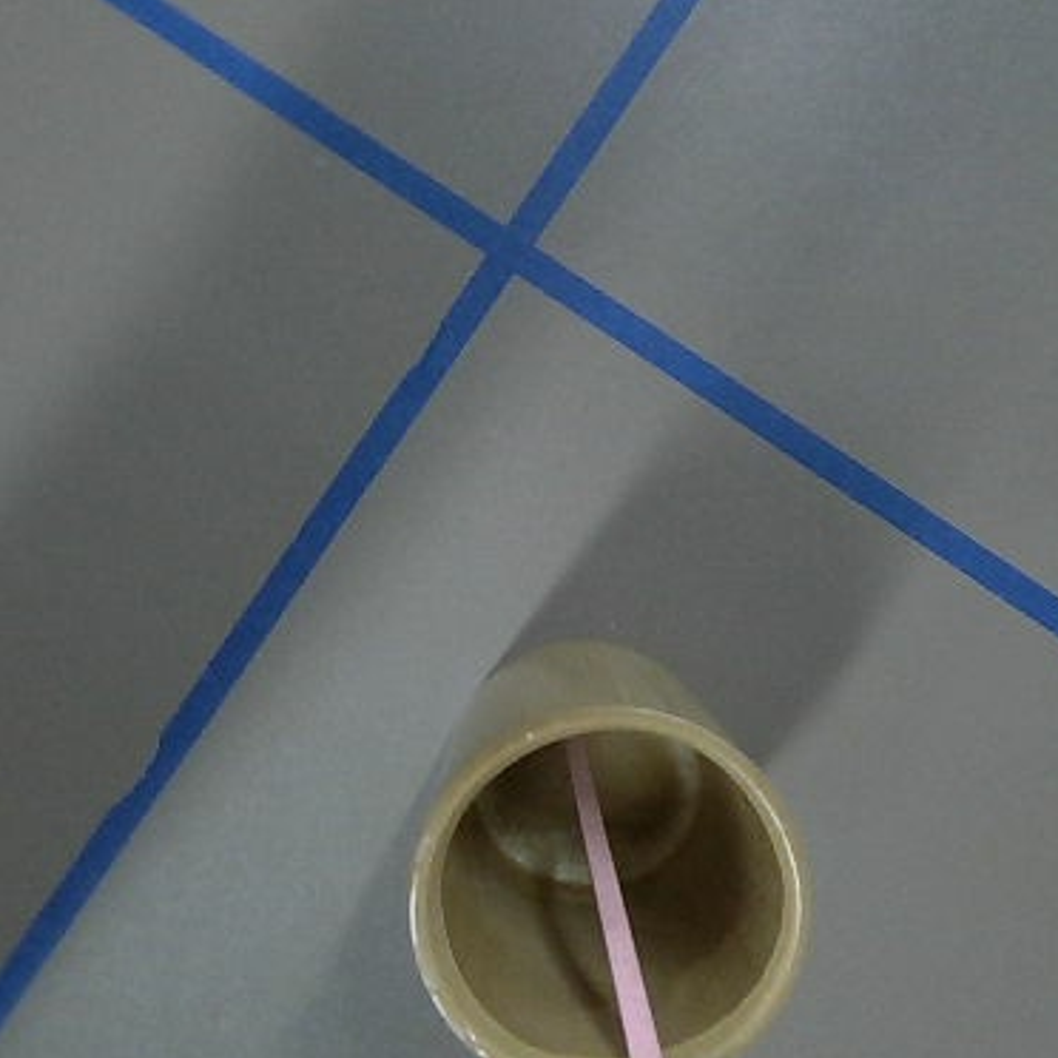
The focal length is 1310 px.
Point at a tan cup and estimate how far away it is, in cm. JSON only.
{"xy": [698, 823], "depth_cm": 38.4}
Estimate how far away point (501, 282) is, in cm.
39.6
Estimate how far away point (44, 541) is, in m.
0.395
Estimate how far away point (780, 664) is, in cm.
39.8
